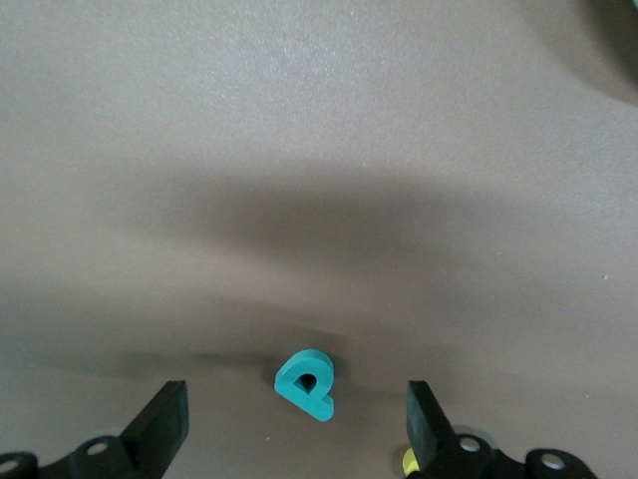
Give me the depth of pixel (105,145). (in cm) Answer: approx. 14.7 centimeters
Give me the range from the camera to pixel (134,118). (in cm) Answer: approx. 14.5 centimeters
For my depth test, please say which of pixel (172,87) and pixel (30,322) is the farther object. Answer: pixel (30,322)
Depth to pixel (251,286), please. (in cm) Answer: approx. 16.4 centimeters
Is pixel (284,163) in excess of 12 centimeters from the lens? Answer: yes
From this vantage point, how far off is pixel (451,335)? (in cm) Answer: approx. 17.3 centimeters
